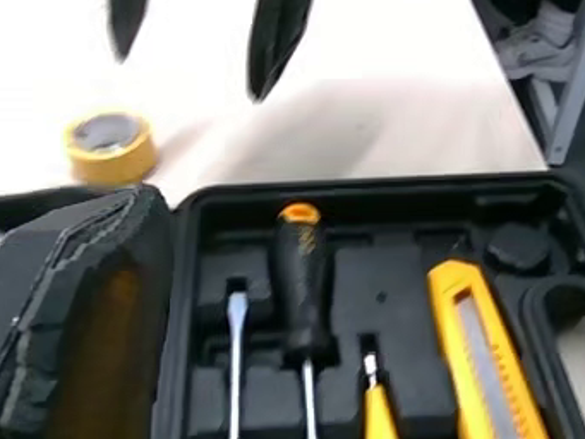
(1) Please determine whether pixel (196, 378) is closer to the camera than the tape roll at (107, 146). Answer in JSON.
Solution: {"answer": true}
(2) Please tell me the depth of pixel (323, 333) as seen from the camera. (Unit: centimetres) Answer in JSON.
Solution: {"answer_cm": 25.6}
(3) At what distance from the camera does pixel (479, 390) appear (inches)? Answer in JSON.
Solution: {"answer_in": 9.3}
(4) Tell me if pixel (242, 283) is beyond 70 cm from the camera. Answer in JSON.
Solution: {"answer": false}
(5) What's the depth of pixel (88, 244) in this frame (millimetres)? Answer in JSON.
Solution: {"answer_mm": 72}
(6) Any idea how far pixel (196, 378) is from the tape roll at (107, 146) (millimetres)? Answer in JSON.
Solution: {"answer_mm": 156}
